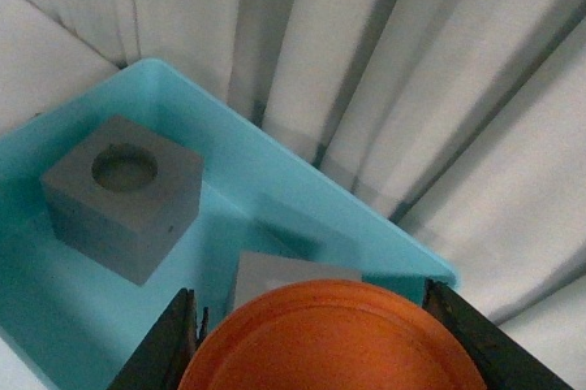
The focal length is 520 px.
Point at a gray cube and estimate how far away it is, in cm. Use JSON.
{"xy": [123, 194], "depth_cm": 38.7}
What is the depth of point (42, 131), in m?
0.408
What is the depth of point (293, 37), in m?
0.362
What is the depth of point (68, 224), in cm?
40.9
